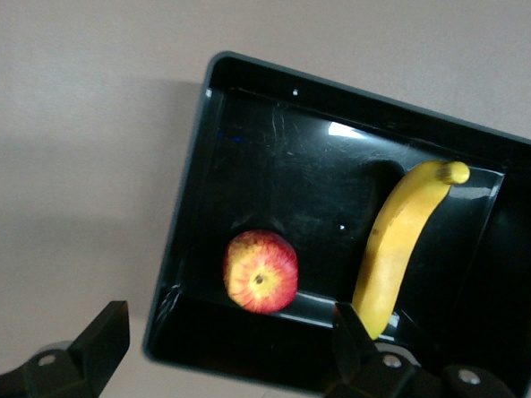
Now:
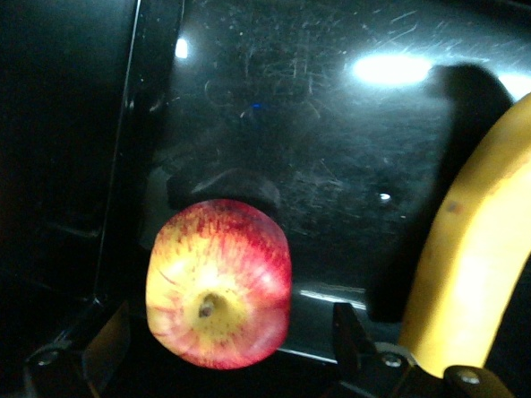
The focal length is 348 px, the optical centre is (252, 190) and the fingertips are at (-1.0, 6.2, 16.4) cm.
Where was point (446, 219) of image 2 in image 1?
[372, 238]
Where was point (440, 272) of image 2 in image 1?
[370, 265]
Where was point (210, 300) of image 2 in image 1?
[261, 276]
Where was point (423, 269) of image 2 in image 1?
[362, 264]
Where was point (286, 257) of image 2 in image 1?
[295, 256]
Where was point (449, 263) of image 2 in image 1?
[374, 260]
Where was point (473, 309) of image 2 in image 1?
[385, 282]
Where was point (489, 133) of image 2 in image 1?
[390, 194]
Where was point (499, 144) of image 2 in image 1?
[393, 200]
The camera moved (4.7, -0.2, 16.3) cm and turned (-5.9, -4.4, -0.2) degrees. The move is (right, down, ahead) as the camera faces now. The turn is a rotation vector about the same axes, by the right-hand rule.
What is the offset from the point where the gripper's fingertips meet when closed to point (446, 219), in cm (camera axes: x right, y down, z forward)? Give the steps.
Same point in image 1: (372, 238)
Lens distortion: small
With the camera's turn undone = (372, 238) rotated by (5.9, 4.4, 0.2) degrees = (401, 203)
Parallax in x = 401 - 446 = -45 px
Pixels from centre = 401 - 252 = 149 px
Depth = (focal length · move right - pixels from centre · move ahead) / parallax = (348 · 4.7 - 149 · 16.3) / (-45) = (1635.6 - 2428.7) / (-45) = -793.1 / (-45) = 17.6 cm
Right of the camera = (x - centre x) · depth / focal length = (446 - 252) · 17.6 / 348 = 9.8 cm
Down from the camera = (y - centre y) · depth / focal length = (219 - 190) · 17.6 / 348 = 1.5 cm
Offset = (right, down, depth) - fingertips = (9.8, 1.5, 17.6) - (-1.0, 6.2, 16.4) = (10.8, -4.7, 1.2) cm
Between the fingers? no
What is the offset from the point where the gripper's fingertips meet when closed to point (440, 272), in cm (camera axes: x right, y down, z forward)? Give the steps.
Same point in image 1: (370, 265)
Lens distortion: small
With the camera's turn undone = (370, 265) rotated by (5.9, 4.4, 0.2) degrees = (398, 230)
Parallax in x = 398 - 440 = -42 px
Pixels from centre = 398 - 252 = 146 px
Depth = (focal length · move right - pixels from centre · move ahead) / parallax = (348 · 4.7 - 146 · 16.3) / (-42) = (1635.6 - 2379.8) / (-42) = -744.2 / (-42) = 17.7 cm
Right of the camera = (x - centre x) · depth / focal length = (440 - 252) · 17.7 / 348 = 9.6 cm
Down from the camera = (y - centre y) · depth / focal length = (272 - 190) · 17.7 / 348 = 4.2 cm
Offset = (right, down, depth) - fingertips = (9.6, 4.2, 17.7) - (-1.0, 6.2, 16.4) = (10.6, -2.0, 1.3) cm
Between the fingers? no
